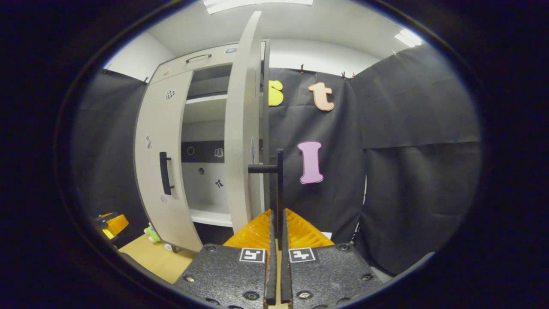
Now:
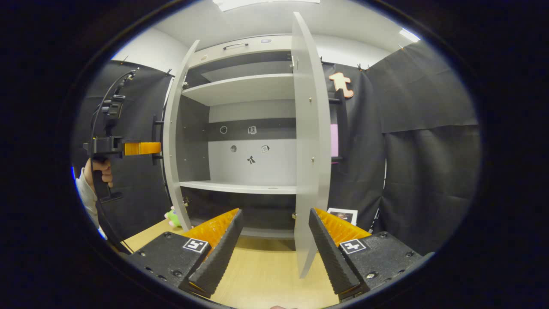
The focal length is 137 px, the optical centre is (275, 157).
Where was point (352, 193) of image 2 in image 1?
[329, 211]
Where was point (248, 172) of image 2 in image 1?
[216, 196]
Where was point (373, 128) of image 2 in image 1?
[354, 144]
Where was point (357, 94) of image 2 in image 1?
[339, 106]
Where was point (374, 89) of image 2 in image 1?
[357, 100]
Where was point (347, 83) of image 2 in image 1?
[328, 94]
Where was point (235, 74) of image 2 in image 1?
[200, 89]
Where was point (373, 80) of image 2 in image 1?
[358, 91]
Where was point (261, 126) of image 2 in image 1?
hidden
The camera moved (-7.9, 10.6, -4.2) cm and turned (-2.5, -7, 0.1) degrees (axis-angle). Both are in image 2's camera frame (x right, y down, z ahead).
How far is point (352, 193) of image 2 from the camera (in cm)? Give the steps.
Same point in image 1: (329, 211)
Lens distortion: too large to triangulate
Estimated depth ≈ 92.0 cm
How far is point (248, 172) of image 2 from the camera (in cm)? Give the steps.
Same point in image 1: (216, 196)
Lens distortion: too large to triangulate
Estimated depth ≈ 72.4 cm
